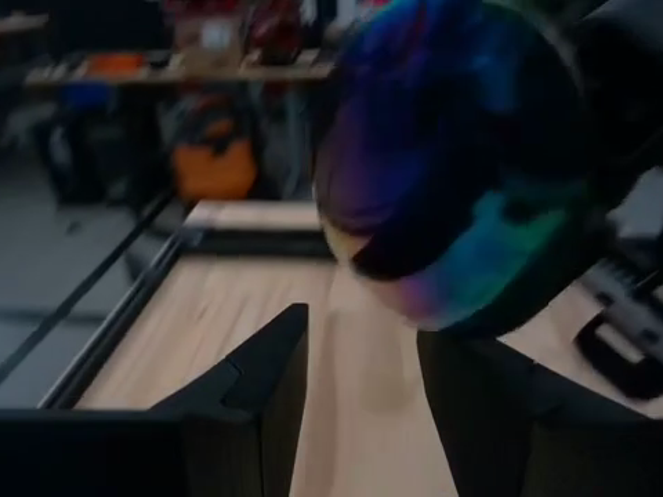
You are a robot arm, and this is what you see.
Of point (159, 105) and point (467, 403), which has the smaller depth?
Answer:
That would be point (467, 403).
Compute the depth of point (36, 336) in camera coordinates. [meters]
Answer:
Point (36, 336) sits about 1.82 m away.
How far from the camera would you say point (196, 104) is in meters?
Answer:
That's 2.71 m.
Point (256, 47) — depth in meters?
Answer:
Approximately 2.79 m.
How far back from the lens is point (196, 44) in meters?
Answer:
Approximately 2.49 m.
Point (167, 118) is how far from the camera in meters?
Answer:
The depth is 2.95 m.
